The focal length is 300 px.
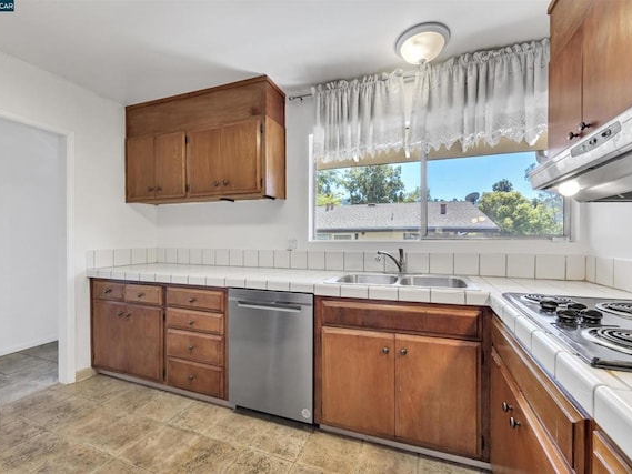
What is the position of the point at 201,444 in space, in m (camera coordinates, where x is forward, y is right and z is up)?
(1.74, -0.65, -1.19)

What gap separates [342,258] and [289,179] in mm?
830

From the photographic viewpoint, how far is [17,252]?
10.5ft

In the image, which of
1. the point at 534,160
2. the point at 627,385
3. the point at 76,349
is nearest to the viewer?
the point at 627,385

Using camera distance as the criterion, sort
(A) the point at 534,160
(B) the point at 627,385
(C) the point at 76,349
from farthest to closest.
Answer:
(C) the point at 76,349 → (A) the point at 534,160 → (B) the point at 627,385

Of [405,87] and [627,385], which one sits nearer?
[627,385]

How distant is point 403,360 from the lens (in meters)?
1.60

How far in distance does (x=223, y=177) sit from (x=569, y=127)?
7.22 feet

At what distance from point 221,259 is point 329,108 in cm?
164

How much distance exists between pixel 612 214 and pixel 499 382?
1168 mm

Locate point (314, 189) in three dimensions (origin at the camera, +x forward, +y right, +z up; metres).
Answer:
(2.62, 0.00, 0.42)

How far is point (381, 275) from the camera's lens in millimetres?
2203

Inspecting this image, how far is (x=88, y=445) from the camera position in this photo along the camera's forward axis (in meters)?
1.74

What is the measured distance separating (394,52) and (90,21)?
1848 millimetres

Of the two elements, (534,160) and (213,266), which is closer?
(534,160)

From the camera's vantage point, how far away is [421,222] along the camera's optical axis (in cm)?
229

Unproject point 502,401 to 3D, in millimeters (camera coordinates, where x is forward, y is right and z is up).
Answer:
(1230, 776, -682)

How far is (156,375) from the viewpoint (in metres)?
2.32

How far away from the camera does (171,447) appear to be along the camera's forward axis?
172cm

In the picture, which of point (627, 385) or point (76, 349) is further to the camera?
point (76, 349)

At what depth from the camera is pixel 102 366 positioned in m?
2.55

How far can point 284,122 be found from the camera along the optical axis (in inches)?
102

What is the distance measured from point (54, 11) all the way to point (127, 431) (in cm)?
246
